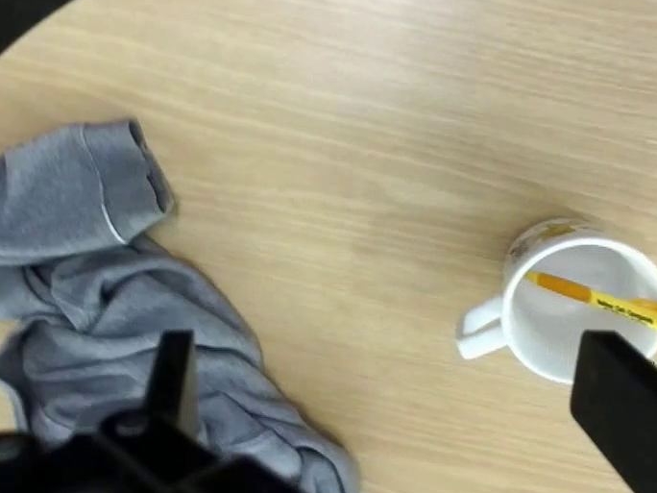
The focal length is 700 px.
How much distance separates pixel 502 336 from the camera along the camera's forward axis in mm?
464

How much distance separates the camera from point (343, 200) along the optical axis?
1.746 ft

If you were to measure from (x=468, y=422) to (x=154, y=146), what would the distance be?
331 mm

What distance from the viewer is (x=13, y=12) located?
1.267 metres

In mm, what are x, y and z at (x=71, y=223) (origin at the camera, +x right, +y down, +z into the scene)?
(-192, -17, 510)

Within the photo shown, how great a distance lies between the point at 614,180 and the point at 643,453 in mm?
404

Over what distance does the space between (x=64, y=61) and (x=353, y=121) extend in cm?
22.5

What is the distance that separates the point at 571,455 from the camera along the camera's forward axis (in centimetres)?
57.4

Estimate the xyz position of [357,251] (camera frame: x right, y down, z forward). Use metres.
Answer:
(0.021, 0.004, 0.542)

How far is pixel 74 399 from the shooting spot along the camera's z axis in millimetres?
516

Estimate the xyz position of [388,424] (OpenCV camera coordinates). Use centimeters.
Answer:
(4.8, 14.7, 58.5)

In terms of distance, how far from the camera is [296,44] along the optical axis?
0.507 meters

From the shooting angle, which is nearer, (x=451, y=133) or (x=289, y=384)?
(x=451, y=133)

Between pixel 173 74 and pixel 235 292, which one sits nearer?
pixel 173 74

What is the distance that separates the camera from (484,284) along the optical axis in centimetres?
54.1

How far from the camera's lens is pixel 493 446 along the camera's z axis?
22.83 inches

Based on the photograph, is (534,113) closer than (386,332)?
Yes

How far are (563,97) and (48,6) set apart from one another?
41.84 inches

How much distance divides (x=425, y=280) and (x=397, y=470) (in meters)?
0.173

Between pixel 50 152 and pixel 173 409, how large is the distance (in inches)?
17.20

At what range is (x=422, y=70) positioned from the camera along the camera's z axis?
50.2cm
